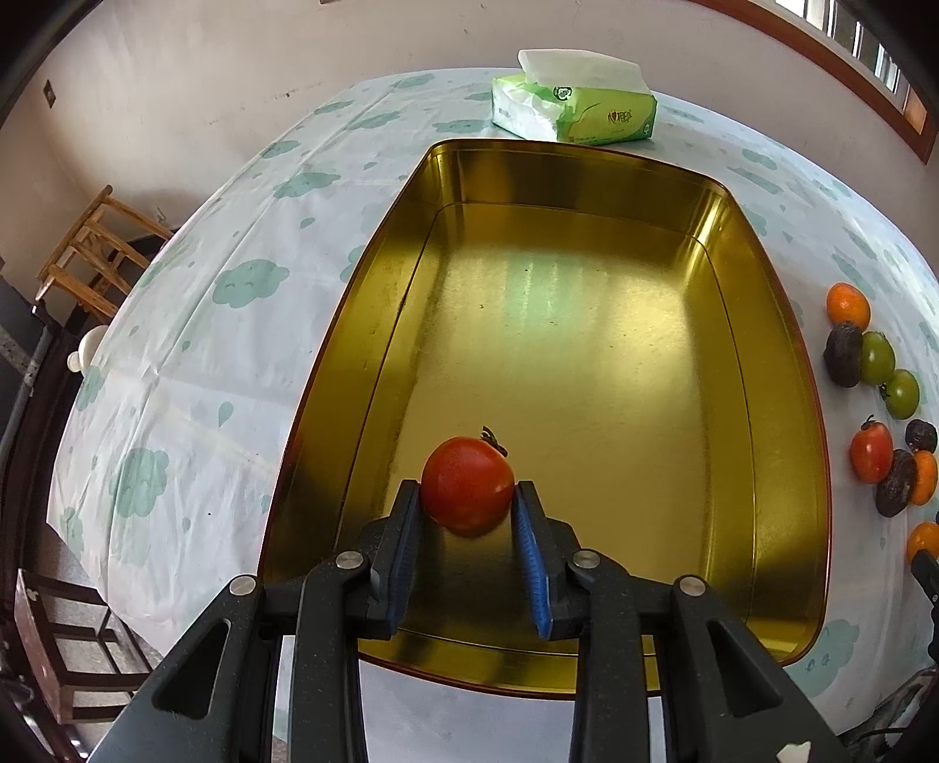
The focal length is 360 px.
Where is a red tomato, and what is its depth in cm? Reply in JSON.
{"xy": [468, 485], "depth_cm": 10.9}
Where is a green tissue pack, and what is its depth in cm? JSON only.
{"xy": [578, 97], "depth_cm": 20.2}
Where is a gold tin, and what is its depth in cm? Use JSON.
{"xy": [587, 328], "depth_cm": 16.3}
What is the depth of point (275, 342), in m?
0.176
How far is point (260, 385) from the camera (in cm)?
16.4
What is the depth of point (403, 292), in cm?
17.4
